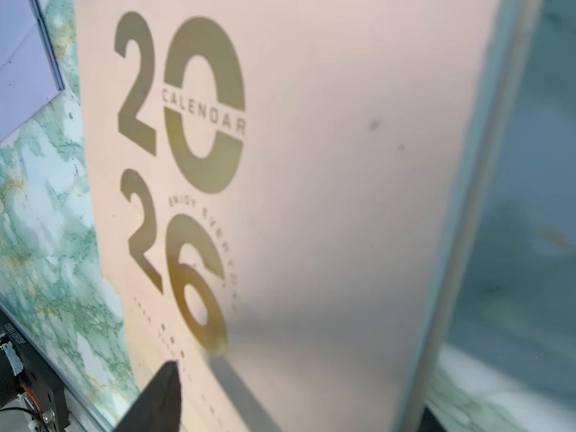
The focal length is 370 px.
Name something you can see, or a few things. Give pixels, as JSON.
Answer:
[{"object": "cover", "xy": [319, 138]}]

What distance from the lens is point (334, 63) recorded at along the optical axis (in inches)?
2.33

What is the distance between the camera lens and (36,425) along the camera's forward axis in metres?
0.402

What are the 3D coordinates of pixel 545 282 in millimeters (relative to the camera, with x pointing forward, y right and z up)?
(92, 60, -14)

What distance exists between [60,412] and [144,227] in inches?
11.94

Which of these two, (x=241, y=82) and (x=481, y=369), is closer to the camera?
(x=241, y=82)

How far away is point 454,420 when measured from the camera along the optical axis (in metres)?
0.118

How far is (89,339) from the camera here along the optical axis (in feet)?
0.882

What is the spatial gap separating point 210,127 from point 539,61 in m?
0.073

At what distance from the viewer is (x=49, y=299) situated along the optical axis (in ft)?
0.979

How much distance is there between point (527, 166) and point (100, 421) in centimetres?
33.7

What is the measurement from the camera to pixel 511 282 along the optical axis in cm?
9.6

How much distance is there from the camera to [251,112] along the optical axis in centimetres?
7.4

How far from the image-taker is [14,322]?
1.231 feet

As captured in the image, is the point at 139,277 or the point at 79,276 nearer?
the point at 139,277

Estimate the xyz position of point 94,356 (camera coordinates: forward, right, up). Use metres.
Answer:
(0.272, -0.142, -0.095)

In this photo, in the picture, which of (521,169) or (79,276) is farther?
(79,276)

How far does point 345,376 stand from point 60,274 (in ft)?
0.849
